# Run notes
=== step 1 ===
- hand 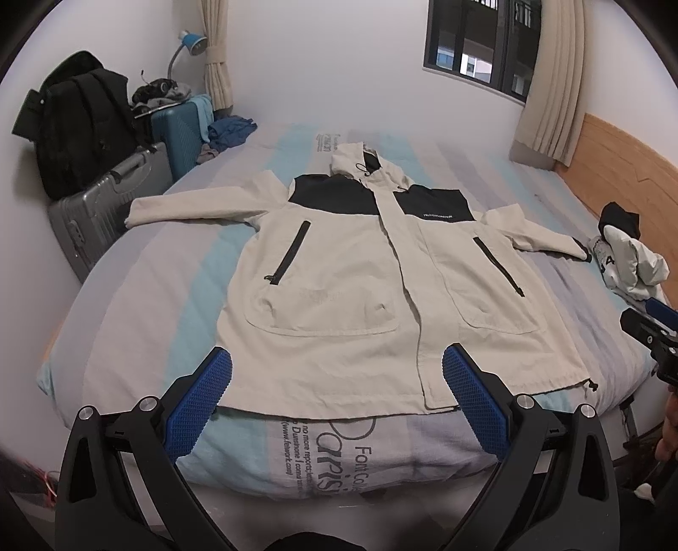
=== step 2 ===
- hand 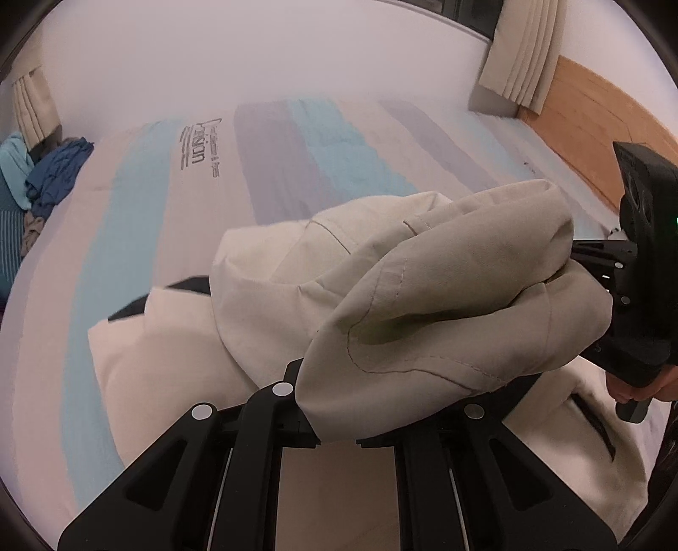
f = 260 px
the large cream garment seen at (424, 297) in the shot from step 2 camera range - 7 cm.
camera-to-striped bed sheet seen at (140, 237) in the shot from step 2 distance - 30 cm.
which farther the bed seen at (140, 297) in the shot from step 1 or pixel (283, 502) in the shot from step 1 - The bed seen at (140, 297) in the shot from step 1.
